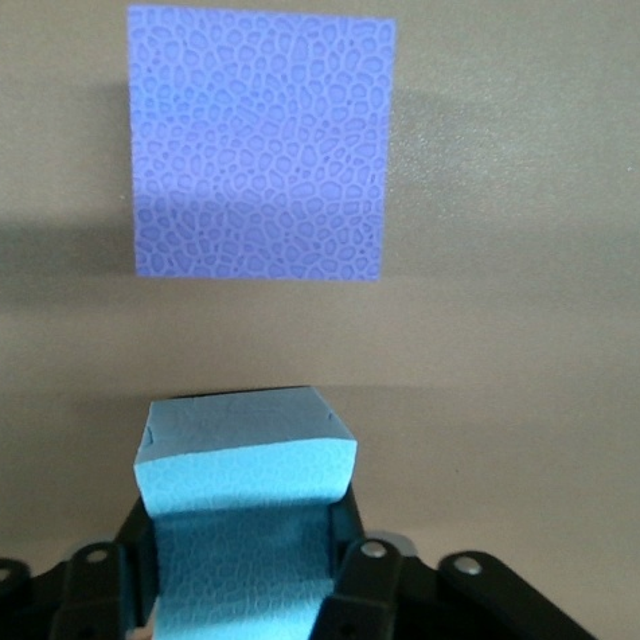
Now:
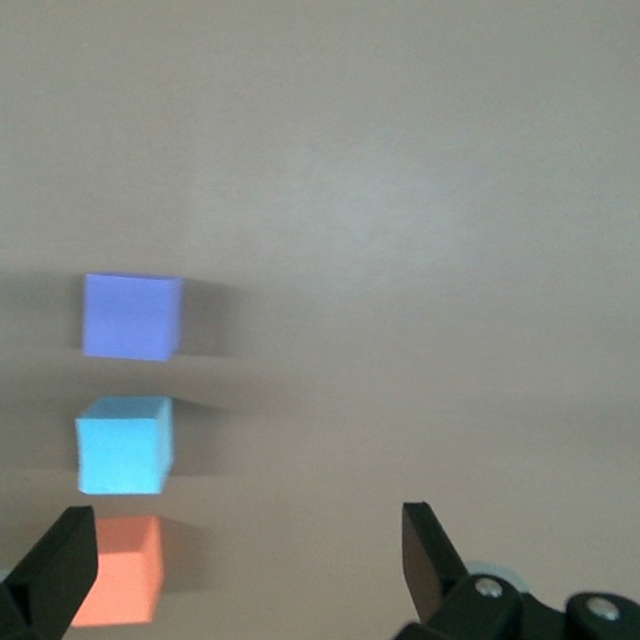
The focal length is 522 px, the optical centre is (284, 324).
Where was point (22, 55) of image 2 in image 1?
out of view
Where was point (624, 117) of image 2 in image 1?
out of view
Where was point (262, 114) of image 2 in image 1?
out of view
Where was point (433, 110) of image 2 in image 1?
out of view
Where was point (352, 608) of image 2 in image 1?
out of view
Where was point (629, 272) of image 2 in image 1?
out of view
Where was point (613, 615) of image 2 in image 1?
on the gripper
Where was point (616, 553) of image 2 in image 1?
out of view
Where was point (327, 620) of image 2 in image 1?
out of view
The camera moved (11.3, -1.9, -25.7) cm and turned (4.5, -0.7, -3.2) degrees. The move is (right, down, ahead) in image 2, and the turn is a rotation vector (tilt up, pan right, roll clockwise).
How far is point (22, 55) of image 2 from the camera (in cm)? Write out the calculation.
Match in image 1: out of view, so can't triangulate
Depth by eye ≈ 39.2 cm
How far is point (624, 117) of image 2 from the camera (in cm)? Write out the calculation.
Match in image 1: out of view, so can't triangulate
Depth by eye ≈ 41.9 cm
